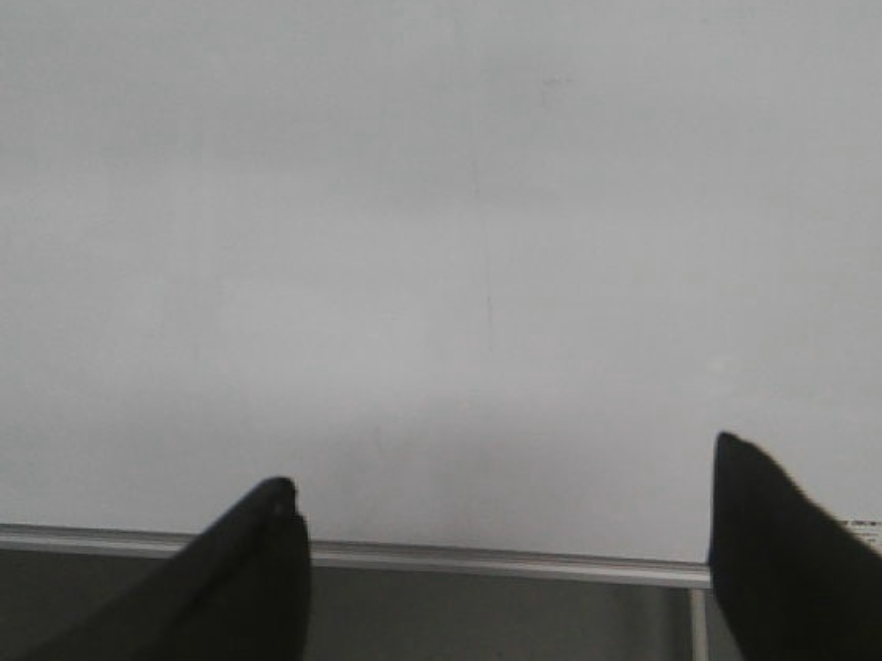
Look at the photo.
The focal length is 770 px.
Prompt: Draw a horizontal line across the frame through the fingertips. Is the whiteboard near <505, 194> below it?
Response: No.

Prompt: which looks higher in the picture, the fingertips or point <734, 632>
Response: In the picture, the fingertips appear higher than point <734, 632>.

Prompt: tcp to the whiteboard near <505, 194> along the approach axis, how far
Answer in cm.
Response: 18.7 cm from the fingertips.

